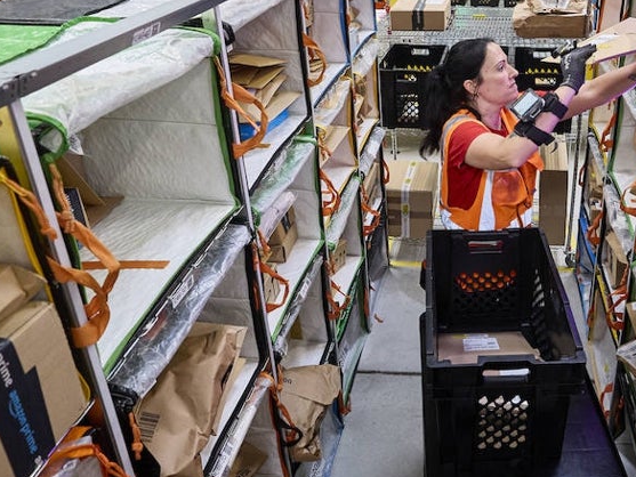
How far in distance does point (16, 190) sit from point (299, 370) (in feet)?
6.20

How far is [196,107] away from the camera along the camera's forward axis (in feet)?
5.52

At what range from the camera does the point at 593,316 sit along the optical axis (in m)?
3.26

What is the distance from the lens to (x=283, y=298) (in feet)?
7.68

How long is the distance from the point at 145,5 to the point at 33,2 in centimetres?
33

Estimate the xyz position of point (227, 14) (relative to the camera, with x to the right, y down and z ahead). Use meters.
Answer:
(-0.25, -0.64, 1.67)

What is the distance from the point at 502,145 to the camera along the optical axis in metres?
2.44

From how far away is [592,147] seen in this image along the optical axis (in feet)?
11.4

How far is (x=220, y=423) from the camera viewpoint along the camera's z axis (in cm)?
184

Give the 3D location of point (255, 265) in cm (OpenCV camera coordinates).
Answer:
(-19, 8, 195)

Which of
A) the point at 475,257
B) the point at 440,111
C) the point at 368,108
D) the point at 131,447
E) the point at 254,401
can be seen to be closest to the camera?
the point at 131,447

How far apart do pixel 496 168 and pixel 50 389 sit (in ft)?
6.57

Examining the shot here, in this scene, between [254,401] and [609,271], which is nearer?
[254,401]

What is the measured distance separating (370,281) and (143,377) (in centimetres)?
283

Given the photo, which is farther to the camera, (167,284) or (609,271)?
(609,271)

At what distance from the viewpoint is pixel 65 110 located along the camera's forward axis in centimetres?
106

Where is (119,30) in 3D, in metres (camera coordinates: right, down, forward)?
(-0.39, -0.42, 1.21)

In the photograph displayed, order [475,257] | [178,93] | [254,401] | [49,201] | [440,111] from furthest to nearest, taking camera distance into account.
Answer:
[440,111] > [475,257] > [254,401] > [178,93] > [49,201]

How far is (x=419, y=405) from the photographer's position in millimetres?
3293

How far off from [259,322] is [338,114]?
61.5 inches

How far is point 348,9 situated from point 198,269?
2.19m

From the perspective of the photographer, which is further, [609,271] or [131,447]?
[609,271]

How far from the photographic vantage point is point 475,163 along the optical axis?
258 cm
